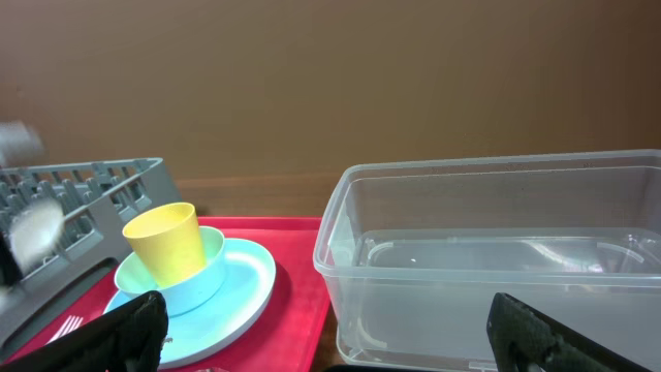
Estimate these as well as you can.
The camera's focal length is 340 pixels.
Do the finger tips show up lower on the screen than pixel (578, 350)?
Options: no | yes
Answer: no
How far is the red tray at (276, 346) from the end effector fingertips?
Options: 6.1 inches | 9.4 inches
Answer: 9.4 inches
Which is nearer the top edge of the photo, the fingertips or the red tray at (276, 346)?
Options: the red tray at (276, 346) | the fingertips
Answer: the fingertips
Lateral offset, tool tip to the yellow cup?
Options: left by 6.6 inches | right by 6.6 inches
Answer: left by 6.6 inches
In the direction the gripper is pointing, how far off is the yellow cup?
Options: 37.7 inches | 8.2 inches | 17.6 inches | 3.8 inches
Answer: 8.2 inches
